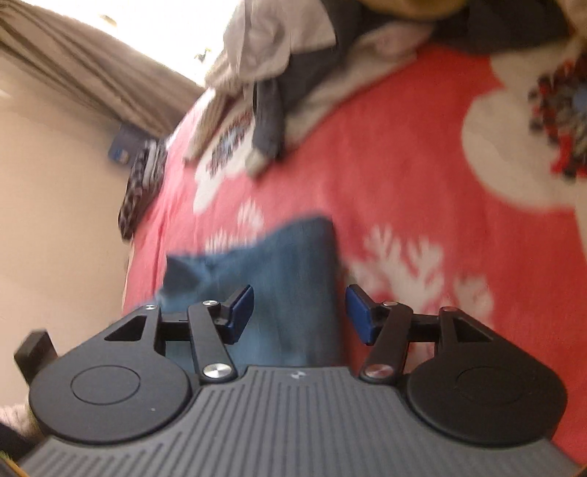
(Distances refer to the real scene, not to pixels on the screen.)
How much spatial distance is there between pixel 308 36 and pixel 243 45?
10.7 centimetres

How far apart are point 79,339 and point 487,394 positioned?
4.852ft

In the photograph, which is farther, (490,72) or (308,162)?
(308,162)

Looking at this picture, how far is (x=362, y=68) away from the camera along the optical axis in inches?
8.79

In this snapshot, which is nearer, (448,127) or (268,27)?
(448,127)

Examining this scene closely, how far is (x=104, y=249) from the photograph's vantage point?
4.344ft

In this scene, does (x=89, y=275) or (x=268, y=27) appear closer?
(x=268, y=27)

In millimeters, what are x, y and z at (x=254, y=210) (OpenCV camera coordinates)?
(-49, -36, 296)

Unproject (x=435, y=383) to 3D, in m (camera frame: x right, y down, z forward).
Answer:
(0.031, 0.032, 0.050)

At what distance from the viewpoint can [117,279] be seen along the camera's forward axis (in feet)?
4.266

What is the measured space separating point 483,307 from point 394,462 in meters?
0.100

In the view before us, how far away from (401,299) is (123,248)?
1.735m

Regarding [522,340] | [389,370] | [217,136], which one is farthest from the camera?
[217,136]

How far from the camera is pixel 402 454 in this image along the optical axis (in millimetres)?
34

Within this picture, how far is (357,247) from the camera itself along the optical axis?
0.174 metres

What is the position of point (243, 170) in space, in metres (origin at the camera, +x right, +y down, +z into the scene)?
(-0.077, -0.100, 0.360)

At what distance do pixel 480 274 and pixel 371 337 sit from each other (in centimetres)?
6.6

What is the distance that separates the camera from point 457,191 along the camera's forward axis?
137 millimetres

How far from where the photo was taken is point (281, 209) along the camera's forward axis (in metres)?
0.257

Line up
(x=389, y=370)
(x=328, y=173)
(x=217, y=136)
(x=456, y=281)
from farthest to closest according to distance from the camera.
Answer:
(x=217, y=136), (x=328, y=173), (x=456, y=281), (x=389, y=370)

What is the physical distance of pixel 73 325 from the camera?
0.947m

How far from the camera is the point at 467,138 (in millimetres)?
143

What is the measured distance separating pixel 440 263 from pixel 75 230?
1.757m
